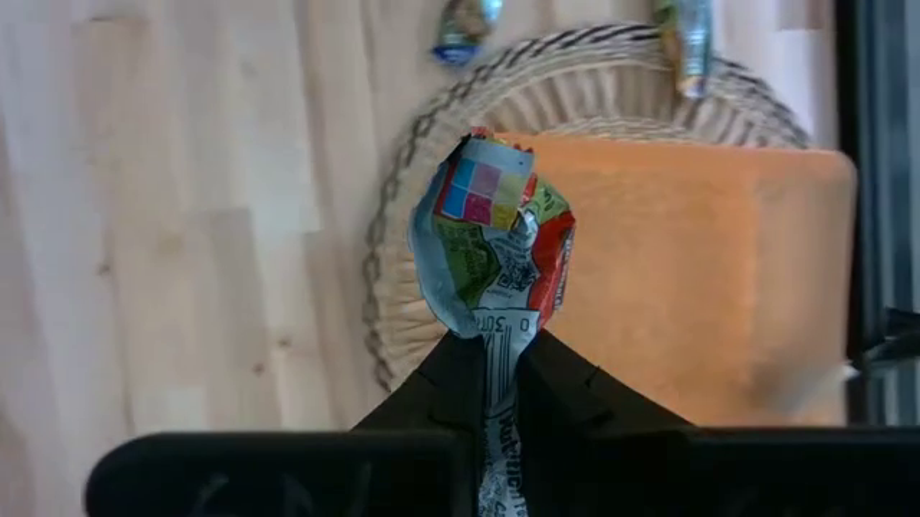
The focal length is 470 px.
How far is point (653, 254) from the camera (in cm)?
34.6
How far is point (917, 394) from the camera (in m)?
0.386
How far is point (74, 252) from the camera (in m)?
0.290
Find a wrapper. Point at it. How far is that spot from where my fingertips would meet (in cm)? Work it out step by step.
Where the fingertips would meet: pixel (502, 334), depth: about 10.9 cm
Wrapper: pixel (682, 35), depth: about 31.5 cm
Forward = object depth - fingertip depth = 31.5 - 10.9 = 20.6 cm
Right of the fingertips: about 14.2 cm
Down from the fingertips: about -16.7 cm
Distance = sqrt(forward^2 + right^2 + down^2) = sqrt(20.6^2 + 14.2^2 + (-16.7)^2) = 30.1 cm
